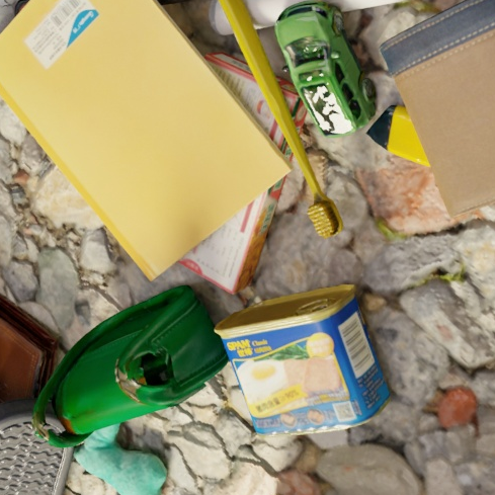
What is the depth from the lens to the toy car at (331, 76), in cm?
58.6
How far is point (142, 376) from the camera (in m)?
0.648
